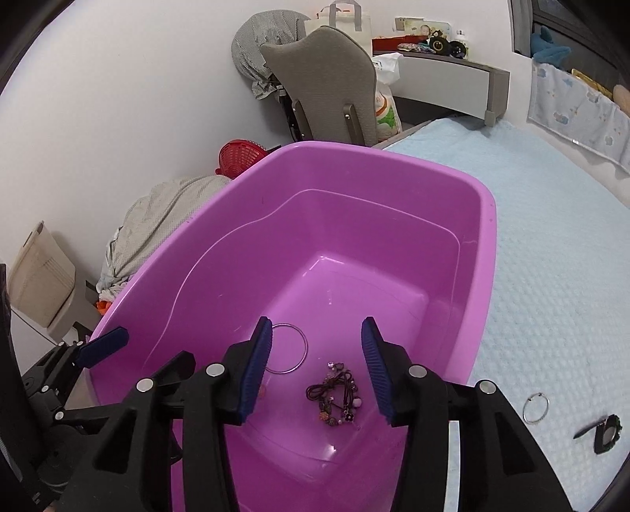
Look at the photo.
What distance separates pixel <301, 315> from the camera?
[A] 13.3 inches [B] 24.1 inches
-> [A] 13.3 inches
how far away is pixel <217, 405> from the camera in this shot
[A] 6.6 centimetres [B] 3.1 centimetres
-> [A] 6.6 centimetres
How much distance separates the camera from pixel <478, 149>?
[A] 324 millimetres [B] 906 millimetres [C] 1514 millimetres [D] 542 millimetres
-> [D] 542 millimetres
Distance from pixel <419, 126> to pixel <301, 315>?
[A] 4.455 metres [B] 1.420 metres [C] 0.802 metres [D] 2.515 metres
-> [C] 0.802 metres
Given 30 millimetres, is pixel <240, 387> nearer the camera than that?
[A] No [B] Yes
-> [A] No
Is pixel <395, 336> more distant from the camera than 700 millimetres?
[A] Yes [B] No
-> [B] No
